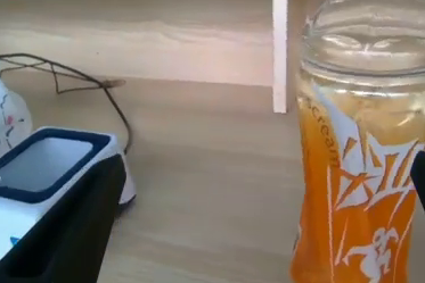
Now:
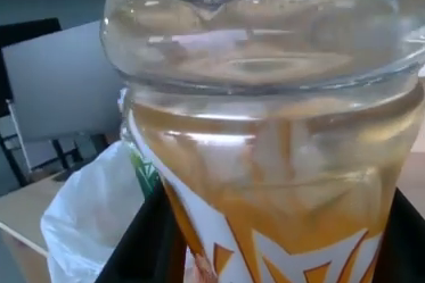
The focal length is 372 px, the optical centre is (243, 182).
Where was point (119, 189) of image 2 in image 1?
out of view
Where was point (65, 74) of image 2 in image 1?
out of view
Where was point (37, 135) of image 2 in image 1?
out of view
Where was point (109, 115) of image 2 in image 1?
out of view
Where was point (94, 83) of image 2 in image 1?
out of view
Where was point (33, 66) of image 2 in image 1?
out of view
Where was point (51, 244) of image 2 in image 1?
out of view
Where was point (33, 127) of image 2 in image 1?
out of view
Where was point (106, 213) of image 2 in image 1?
out of view
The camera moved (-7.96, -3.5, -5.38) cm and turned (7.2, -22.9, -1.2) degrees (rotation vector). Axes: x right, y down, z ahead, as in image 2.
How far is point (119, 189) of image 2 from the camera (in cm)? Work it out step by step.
In image 1: out of view, so can't triangulate
Depth by eye ≈ 63.6 cm
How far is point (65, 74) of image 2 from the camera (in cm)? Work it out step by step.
In image 1: out of view, so can't triangulate
Depth by eye ≈ 101.1 cm
